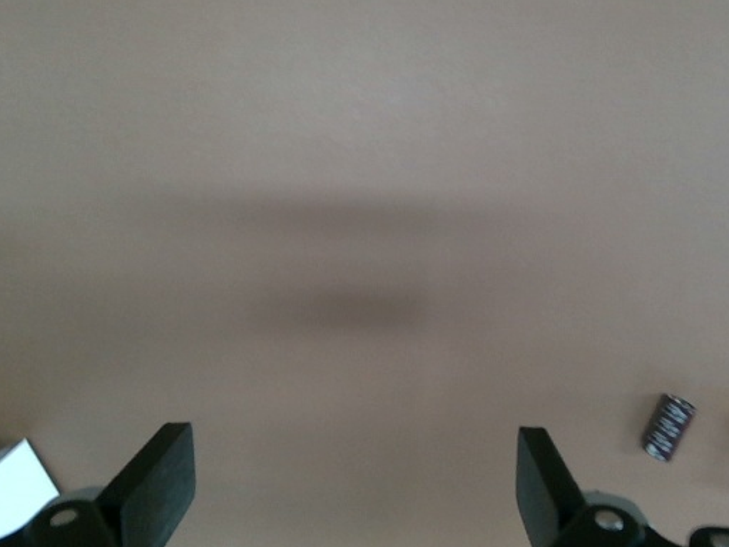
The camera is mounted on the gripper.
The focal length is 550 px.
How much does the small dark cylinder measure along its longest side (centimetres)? around 6.7 centimeters
